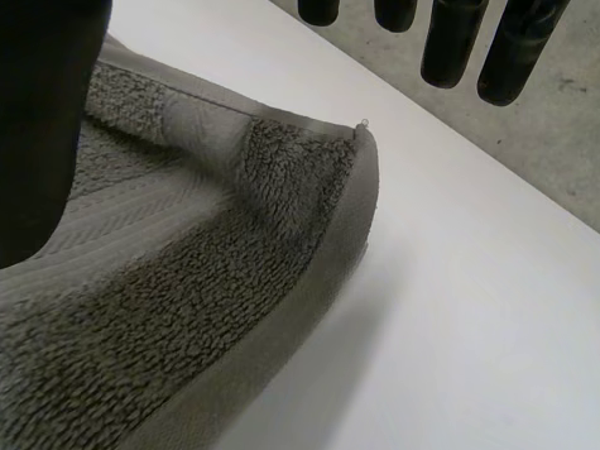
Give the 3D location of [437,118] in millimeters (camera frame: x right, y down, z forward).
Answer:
(161, -125, 577)

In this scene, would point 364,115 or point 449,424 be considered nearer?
point 449,424

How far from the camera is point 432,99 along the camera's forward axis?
0.573 meters

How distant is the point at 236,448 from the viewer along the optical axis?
158 millimetres

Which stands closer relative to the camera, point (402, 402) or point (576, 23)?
point (402, 402)

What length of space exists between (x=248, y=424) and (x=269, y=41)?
420 mm

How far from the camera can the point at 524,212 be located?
491 mm

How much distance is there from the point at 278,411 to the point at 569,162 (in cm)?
48.7

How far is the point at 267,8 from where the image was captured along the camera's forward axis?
0.579 meters

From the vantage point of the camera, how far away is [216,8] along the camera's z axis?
0.500 meters

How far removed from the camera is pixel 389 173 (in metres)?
0.394

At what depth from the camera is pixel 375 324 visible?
0.789ft

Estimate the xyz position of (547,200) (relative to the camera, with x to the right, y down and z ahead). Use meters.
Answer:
(0.271, -0.027, 0.542)

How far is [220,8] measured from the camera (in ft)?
1.654

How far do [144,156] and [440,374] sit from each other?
6.85 inches

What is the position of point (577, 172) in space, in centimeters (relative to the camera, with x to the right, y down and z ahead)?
(30.2, -5.7, 53.6)

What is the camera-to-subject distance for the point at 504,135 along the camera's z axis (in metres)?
0.554

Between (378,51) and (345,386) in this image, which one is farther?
(378,51)

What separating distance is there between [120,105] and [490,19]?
43.0 cm

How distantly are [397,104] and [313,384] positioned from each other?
408 millimetres

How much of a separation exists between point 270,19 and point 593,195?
0.405 m
